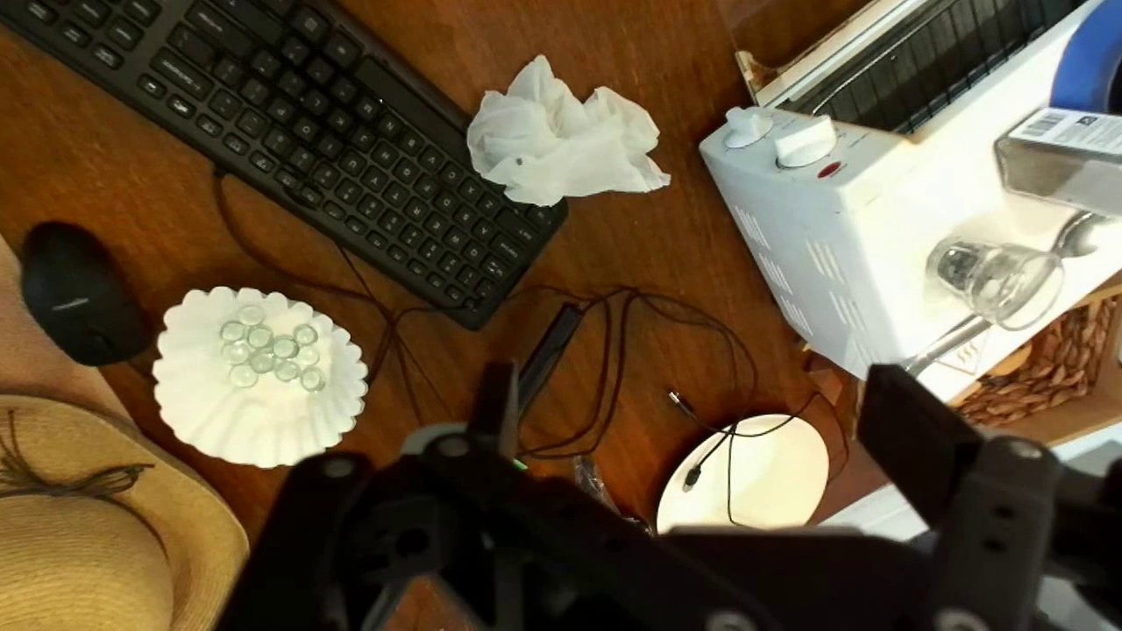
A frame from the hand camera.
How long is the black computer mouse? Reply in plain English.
close to 4.1 in
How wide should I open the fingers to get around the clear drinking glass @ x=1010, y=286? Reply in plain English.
Just about 1.8 in.
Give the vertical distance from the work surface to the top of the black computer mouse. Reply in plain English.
Its top is 1.3 in up.
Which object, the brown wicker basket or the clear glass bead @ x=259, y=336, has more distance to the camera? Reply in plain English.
That would be the brown wicker basket.
